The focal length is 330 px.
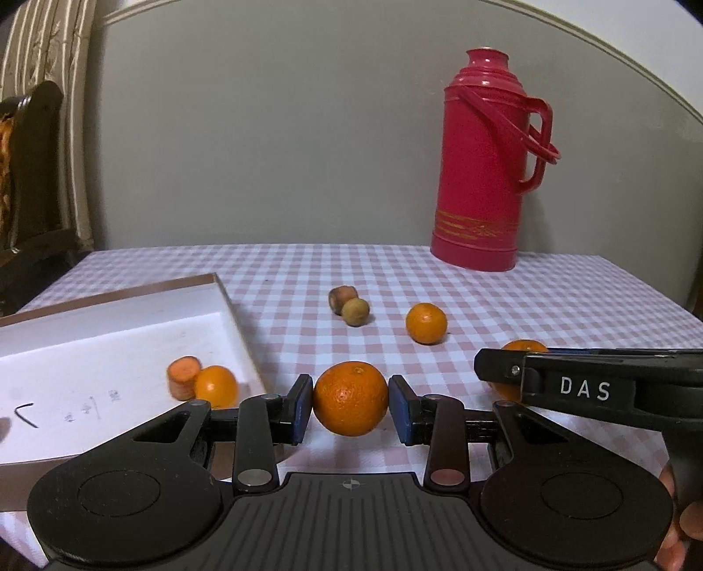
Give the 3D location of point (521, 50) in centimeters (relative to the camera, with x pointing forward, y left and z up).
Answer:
(44.2, -33.9, 50.4)

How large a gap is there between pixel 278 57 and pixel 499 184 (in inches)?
17.02

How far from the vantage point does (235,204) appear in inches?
22.07

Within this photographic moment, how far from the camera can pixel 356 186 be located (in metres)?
0.561

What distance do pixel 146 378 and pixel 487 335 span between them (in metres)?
0.316

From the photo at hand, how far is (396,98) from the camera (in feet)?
1.622

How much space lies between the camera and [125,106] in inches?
17.67

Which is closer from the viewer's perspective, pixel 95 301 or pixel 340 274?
pixel 95 301

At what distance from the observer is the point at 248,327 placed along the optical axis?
31.1 centimetres

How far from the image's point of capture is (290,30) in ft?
1.400

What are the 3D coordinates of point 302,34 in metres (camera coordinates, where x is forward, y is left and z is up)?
(0.432, 0.087, 0.475)

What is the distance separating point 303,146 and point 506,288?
15.97 inches

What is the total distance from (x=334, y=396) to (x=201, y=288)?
0.750ft

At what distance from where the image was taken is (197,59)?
17.02 inches

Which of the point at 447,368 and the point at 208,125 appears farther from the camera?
the point at 208,125

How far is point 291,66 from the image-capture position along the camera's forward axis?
1.506 feet
